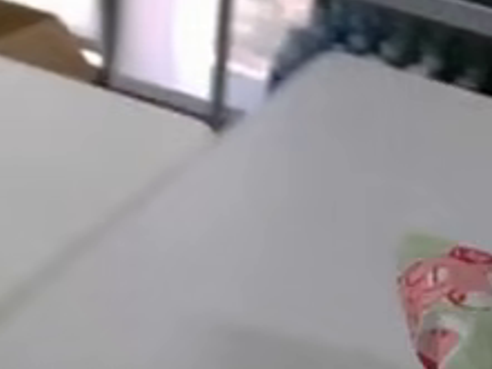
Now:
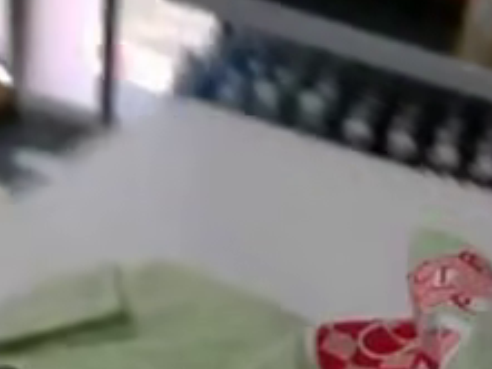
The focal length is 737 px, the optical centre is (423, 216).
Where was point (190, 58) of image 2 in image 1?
[294, 38]
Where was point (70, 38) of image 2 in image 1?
[159, 22]
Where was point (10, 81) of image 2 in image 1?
[101, 66]
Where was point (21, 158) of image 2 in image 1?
hidden
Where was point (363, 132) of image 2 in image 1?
hidden
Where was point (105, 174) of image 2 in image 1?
[298, 118]
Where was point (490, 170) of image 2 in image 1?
out of view
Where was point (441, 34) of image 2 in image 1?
out of view
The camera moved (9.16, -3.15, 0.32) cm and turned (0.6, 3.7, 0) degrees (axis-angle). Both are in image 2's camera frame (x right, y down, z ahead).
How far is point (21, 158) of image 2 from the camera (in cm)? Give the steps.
In image 1: hidden, so can't triangulate
Depth ≈ 178.9 cm
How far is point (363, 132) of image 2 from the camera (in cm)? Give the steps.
In image 1: hidden, so can't triangulate
Depth ≈ 115.8 cm
